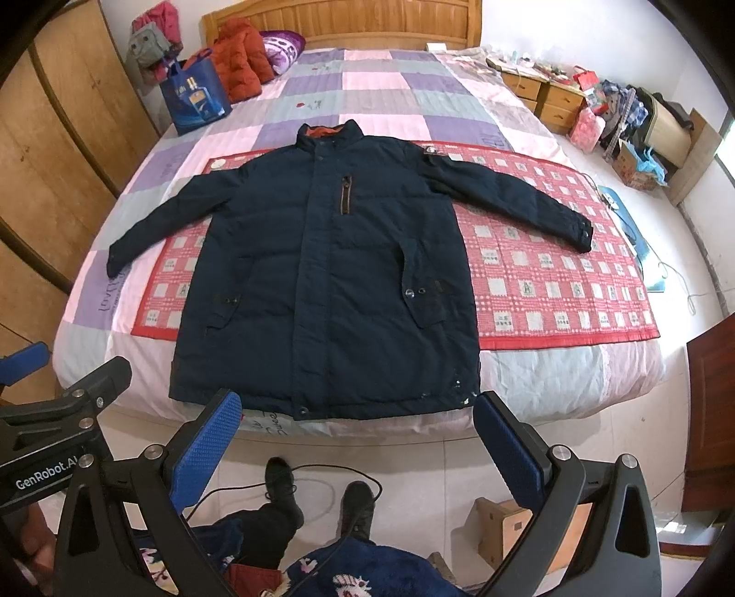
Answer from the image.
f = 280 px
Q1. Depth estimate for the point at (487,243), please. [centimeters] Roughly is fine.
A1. Close to 62 centimeters.

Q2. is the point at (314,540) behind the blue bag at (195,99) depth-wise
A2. nope

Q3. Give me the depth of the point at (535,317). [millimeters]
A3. 533 millimeters, roughly.

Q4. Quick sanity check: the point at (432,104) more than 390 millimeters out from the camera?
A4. yep

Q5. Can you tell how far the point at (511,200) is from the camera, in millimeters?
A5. 659 millimeters, roughly.

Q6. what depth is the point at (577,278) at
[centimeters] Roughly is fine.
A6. 56 centimeters from the camera.

